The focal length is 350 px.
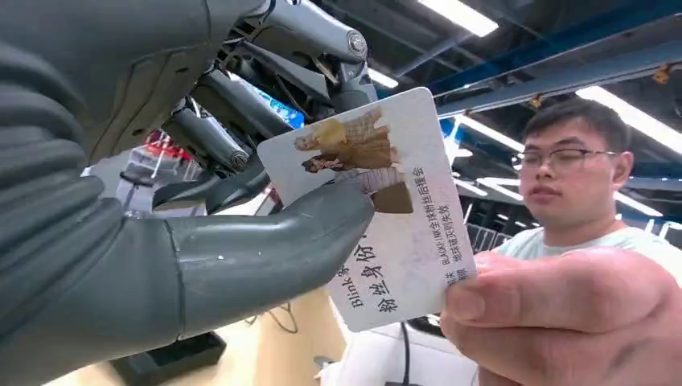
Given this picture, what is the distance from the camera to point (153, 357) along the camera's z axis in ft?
1.77

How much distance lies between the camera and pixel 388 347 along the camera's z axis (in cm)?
43.8

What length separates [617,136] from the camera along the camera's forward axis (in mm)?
567

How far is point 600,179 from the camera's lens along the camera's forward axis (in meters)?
0.57

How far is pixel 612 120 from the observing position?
569mm

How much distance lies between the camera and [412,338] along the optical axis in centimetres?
43.7
